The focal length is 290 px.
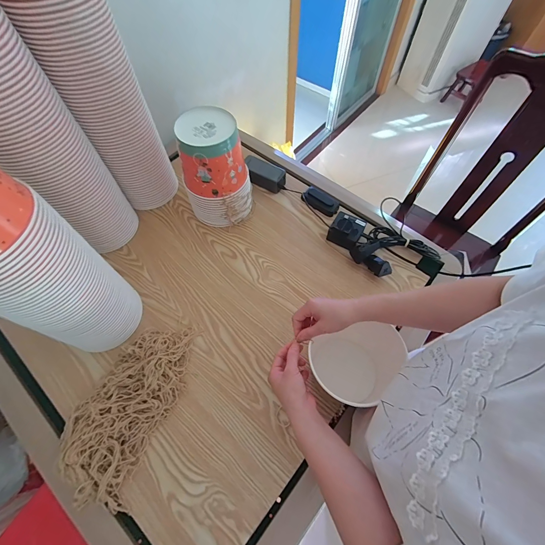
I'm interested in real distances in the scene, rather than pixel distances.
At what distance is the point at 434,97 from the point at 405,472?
2.764m

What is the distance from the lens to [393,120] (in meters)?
2.186

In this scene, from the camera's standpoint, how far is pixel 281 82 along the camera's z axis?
1348 millimetres

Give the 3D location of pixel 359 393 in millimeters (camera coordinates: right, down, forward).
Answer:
(176, 245, 579)

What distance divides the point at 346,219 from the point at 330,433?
0.483m

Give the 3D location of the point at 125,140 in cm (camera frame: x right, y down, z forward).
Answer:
(-33.1, -29.6, 64.0)

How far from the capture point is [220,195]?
0.673 metres

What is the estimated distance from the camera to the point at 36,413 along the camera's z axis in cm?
56.5

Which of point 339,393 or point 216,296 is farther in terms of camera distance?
point 216,296

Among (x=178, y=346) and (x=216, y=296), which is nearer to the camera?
(x=178, y=346)

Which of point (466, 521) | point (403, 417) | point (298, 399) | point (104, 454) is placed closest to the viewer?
point (466, 521)

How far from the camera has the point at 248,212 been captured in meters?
0.780

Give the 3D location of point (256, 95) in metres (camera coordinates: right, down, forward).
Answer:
(-0.076, -0.857, 1.384)

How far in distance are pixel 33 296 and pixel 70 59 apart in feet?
1.351

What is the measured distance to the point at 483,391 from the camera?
0.857ft

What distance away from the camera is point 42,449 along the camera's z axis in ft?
1.730

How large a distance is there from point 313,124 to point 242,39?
89.2 cm

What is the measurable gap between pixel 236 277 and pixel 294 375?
313mm

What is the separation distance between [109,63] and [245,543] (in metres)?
0.878

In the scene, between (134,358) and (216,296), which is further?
(216,296)

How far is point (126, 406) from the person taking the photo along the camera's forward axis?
525 mm

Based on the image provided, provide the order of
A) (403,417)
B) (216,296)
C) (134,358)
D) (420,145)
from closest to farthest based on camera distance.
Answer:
(403,417) < (134,358) < (216,296) < (420,145)

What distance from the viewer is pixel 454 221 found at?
3.821ft
